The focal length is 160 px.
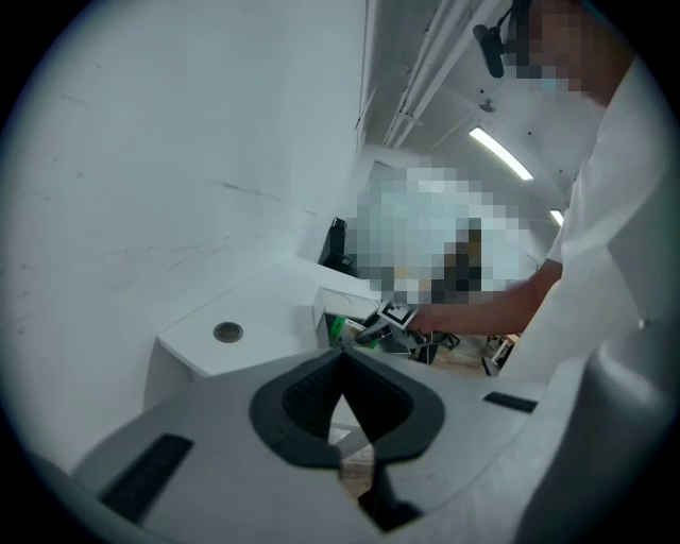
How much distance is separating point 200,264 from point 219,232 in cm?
9.0

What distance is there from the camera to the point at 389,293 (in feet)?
1.05

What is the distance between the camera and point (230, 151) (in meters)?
0.26

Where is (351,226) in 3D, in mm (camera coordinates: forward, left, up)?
(2736, -174, 773)

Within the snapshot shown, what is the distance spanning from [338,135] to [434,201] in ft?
7.83

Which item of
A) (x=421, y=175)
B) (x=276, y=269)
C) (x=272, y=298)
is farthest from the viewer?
(x=421, y=175)

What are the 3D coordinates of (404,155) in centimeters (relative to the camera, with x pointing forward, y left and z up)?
(237.0, -111.4, 204.4)

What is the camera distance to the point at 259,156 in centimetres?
35.6

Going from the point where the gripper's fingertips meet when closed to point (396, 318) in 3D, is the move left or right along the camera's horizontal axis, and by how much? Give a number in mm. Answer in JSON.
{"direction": "right", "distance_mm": 107}

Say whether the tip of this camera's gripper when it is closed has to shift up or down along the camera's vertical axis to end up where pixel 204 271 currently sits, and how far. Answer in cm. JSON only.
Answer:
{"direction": "up", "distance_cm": 5.2}

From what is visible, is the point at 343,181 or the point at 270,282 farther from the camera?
the point at 343,181

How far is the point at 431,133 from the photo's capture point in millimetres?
2059

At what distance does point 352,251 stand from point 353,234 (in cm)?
30.5

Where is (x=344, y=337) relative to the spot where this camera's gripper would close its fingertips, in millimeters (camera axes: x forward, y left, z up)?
(295, -1, -122)

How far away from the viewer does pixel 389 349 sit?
1.326 ft

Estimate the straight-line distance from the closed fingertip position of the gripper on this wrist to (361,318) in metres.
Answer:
0.37

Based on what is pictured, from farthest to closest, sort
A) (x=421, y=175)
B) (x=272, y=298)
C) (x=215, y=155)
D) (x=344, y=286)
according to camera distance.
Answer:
1. (x=421, y=175)
2. (x=344, y=286)
3. (x=272, y=298)
4. (x=215, y=155)

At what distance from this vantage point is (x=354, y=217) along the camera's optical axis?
269.2 centimetres

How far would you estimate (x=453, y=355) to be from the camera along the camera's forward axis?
1837 mm

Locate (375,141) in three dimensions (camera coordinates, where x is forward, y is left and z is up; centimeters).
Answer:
(231.9, -59.9, 225.5)

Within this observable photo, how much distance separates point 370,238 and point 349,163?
135.8 cm

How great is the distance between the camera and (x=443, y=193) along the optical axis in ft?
8.18

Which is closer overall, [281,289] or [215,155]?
[215,155]

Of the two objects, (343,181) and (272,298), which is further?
(343,181)

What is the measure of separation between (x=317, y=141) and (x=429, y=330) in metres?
0.90

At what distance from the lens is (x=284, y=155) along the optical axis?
1.527 feet

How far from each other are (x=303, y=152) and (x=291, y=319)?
2.178ft
